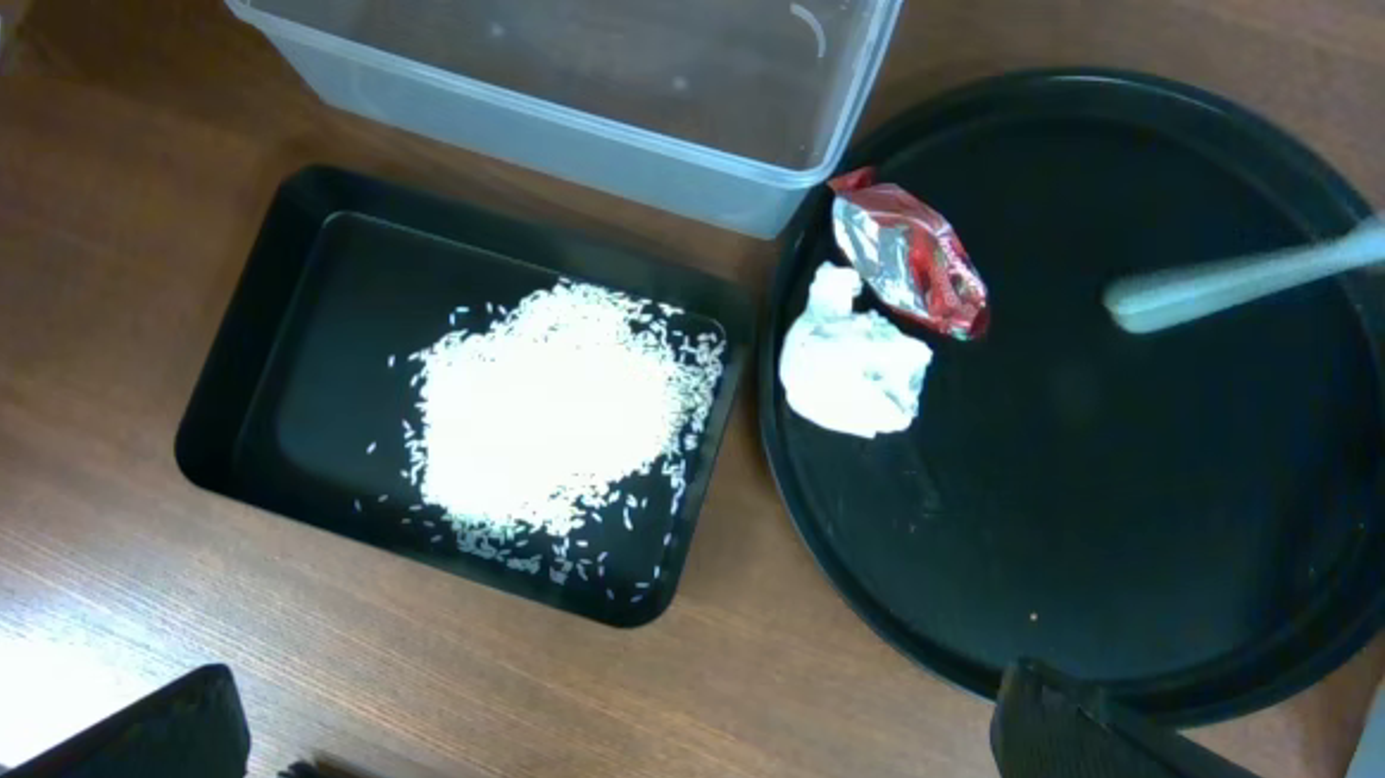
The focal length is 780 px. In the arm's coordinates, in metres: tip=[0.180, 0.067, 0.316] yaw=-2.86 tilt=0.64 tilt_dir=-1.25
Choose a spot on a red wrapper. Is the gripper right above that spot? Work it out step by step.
Red wrapper: pixel (900, 241)
Going straight down, the gripper lands at: (638, 600)
Error right in the image ~ 0.138 m
Error up in the image ~ 0.187 m
Image right, in the arm's axes = (cos(yaw), sin(yaw)) = (cos(-2.86), sin(-2.86)) = (-0.961, -0.278)
Image up, in the arm's axes = (-sin(yaw), cos(yaw)) = (0.278, -0.961)
Move = error right * image right + error up * image up = 0.138 * (-0.961, -0.278) + 0.187 * (0.278, -0.961) = (-0.081, -0.218) m
New position = tip + move = (0.180, 0.067) + (-0.081, -0.218) = (0.099, -0.151) m
Distance to move = sqrt((-0.081)**2 + (-0.218)**2) = 0.233 m
Lined up (within 0.02 m)? 0.233 >= 0.02, so no
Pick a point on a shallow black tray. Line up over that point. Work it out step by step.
Shallow black tray: pixel (377, 253)
Going straight down, the gripper lands at: (638, 600)
Error right in the image ~ -0.153 m
Error up in the image ~ 0.196 m
Image right, in the arm's axes = (cos(yaw), sin(yaw)) = (cos(-2.86), sin(-2.86)) = (-0.961, -0.278)
Image up, in the arm's axes = (-sin(yaw), cos(yaw)) = (0.278, -0.961)
Move = error right * image right + error up * image up = -0.153 * (-0.961, -0.278) + 0.196 * (0.278, -0.961) = (0.202, -0.146) m
New position = tip + move = (0.180, 0.067) + (0.202, -0.146) = (0.382, -0.079) m
Distance to move = sqrt(0.202**2 + (-0.146)**2) = 0.249 m
Lined up already (within 0.02 m)? 0.249 >= 0.02, so no
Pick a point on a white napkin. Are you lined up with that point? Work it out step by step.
White napkin: pixel (853, 367)
Going straight down, the gripper lands at: (638, 600)
Error right in the image ~ 0.112 m
Error up in the image ~ 0.120 m
Image right, in the arm's axes = (cos(yaw), sin(yaw)) = (cos(-2.86), sin(-2.86)) = (-0.961, -0.278)
Image up, in the arm's axes = (-sin(yaw), cos(yaw)) = (0.278, -0.961)
Move = error right * image right + error up * image up = 0.112 * (-0.961, -0.278) + 0.120 * (0.278, -0.961) = (-0.074, -0.146) m
New position = tip + move = (0.180, 0.067) + (-0.074, -0.146) = (0.106, -0.079) m
Distance to move = sqrt((-0.074)**2 + (-0.146)**2) = 0.164 m
Lined up (within 0.02 m)? 0.164 >= 0.02, so no
